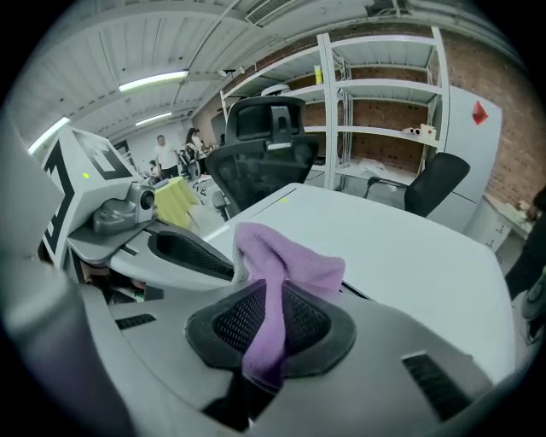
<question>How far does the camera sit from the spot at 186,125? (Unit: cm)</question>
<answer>412.9 cm</answer>
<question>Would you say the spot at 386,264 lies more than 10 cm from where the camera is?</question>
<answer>Yes</answer>
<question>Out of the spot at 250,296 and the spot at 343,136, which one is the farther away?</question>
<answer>The spot at 343,136</answer>
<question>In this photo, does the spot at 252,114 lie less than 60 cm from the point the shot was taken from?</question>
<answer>Yes</answer>
